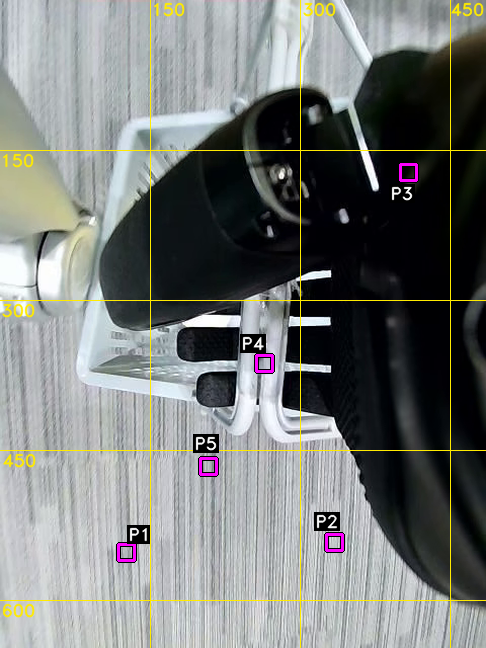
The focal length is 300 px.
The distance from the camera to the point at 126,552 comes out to 0.634 meters.
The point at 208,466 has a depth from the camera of 0.643 meters.
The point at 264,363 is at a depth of 0.105 meters.
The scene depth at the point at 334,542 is 0.714 meters.
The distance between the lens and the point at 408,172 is 0.042 meters.
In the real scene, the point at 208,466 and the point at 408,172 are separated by 0.686 meters, point to point.
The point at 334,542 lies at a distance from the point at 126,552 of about 0.469 meters.
